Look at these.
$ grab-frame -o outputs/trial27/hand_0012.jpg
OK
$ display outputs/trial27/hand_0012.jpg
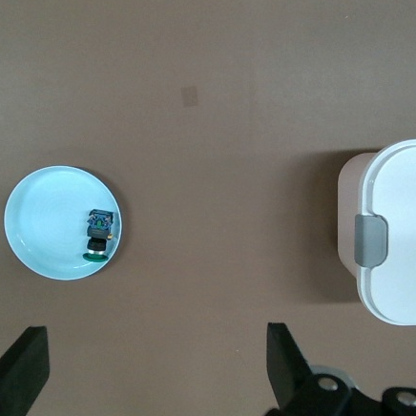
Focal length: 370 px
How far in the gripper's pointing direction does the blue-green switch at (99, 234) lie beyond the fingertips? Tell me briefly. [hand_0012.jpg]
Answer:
That'd be 406 millimetres.
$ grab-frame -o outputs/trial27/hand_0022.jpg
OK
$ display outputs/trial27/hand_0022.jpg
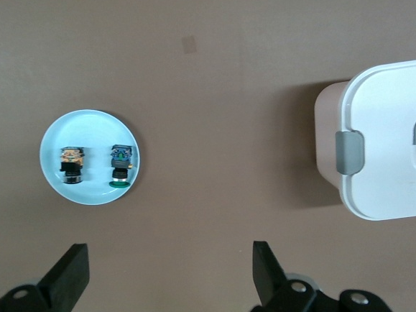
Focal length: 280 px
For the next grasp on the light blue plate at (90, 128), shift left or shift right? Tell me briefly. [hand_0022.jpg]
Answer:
Left, judging by the image.
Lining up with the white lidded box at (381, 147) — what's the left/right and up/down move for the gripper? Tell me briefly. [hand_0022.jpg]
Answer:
You'd go 287 millimetres right and 34 millimetres up.
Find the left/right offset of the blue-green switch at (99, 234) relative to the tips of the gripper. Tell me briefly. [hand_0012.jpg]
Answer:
Approximately 120 millimetres left.
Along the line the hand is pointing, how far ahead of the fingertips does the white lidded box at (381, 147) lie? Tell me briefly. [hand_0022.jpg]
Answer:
I'd say 239 millimetres.
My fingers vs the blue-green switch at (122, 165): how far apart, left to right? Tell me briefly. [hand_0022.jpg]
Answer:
117 millimetres left to line up with the blue-green switch at (122, 165).
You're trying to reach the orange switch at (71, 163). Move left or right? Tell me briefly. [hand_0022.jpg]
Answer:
Going by the photo, left.
